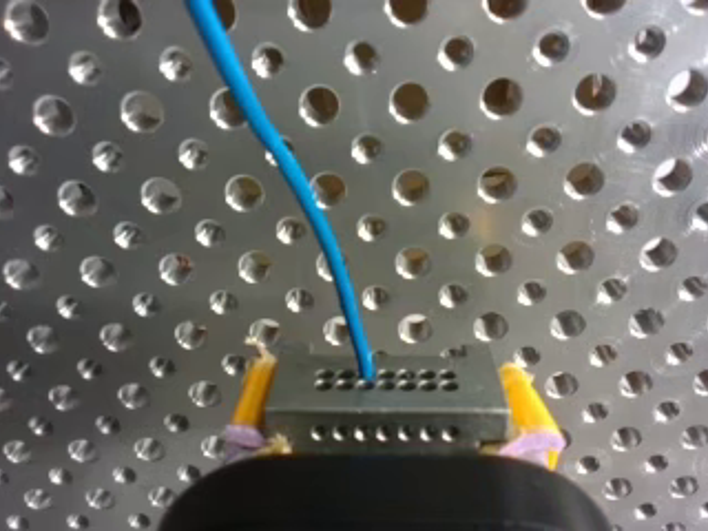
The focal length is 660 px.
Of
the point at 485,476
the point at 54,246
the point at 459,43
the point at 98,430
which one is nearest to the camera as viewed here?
the point at 485,476

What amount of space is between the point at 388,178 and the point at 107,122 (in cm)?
6.5

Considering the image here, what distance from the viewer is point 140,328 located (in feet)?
0.593

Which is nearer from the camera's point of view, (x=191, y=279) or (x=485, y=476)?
(x=485, y=476)

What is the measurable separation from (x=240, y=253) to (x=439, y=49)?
0.068 meters

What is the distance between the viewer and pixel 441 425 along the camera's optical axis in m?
0.114

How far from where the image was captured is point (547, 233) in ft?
0.530

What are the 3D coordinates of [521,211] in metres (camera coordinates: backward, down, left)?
(-0.159, -0.013, -0.040)

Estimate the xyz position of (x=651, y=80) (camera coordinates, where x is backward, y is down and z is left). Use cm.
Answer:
(-14.4, -4.0, -6.4)

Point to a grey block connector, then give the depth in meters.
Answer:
[394, 419], 0.114 meters

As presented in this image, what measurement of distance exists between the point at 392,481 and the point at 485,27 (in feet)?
0.336

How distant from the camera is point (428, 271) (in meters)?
0.168

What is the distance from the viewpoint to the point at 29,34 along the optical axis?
14.7 centimetres

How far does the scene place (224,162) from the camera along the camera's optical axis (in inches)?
6.20

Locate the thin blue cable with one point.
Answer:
[284,167]

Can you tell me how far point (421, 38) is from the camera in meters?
0.142

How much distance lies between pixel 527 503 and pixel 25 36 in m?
0.138

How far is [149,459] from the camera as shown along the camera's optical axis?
20.3cm

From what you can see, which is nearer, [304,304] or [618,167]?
[618,167]
